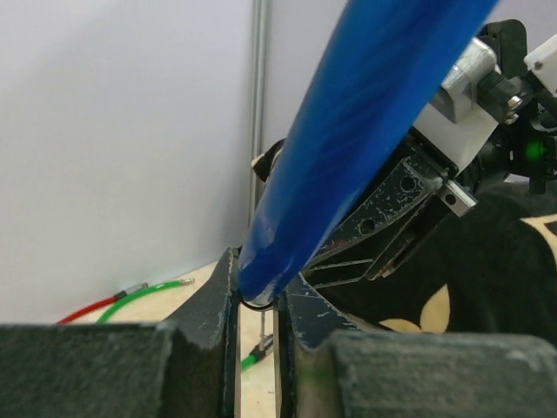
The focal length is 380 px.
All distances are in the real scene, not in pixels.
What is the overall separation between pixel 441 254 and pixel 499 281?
0.272 feet

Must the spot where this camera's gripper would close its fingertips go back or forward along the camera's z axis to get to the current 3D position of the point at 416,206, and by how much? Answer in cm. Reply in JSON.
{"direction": "forward", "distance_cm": 6.1}

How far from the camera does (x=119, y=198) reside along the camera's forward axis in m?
0.71

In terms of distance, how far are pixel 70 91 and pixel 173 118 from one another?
0.22m

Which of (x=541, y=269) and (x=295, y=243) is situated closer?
(x=295, y=243)

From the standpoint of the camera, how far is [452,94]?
6.68 inches

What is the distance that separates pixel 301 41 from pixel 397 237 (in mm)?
768

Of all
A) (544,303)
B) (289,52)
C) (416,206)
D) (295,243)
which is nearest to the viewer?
(295,243)

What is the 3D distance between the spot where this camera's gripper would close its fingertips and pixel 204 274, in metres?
0.75

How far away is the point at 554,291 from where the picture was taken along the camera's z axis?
20.97 inches

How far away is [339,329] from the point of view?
7.3 centimetres

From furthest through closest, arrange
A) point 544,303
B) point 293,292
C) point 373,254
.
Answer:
1. point 544,303
2. point 373,254
3. point 293,292

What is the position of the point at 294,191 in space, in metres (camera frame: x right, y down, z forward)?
(0.003, -0.003, 0.065)

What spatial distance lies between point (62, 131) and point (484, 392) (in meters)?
0.70

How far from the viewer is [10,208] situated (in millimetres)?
557

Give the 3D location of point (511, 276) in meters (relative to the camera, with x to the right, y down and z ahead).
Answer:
(0.329, 0.095, 0.545)

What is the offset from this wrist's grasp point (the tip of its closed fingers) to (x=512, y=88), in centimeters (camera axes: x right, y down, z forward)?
(10.7, -7.1, 1.6)

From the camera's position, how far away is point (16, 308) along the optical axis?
0.59 metres

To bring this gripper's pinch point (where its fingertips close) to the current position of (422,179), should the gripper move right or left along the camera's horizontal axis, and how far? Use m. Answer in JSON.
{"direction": "right", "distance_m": 0.082}

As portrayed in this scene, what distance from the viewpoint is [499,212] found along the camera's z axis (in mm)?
578

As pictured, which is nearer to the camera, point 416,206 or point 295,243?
point 295,243

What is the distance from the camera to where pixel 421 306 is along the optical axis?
1.984 feet

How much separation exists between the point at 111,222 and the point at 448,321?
611 millimetres

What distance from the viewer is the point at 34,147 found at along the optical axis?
1.872 ft

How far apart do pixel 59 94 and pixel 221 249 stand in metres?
0.54

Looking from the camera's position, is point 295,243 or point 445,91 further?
point 445,91

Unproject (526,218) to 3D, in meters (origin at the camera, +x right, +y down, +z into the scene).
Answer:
(0.360, 0.013, 0.560)
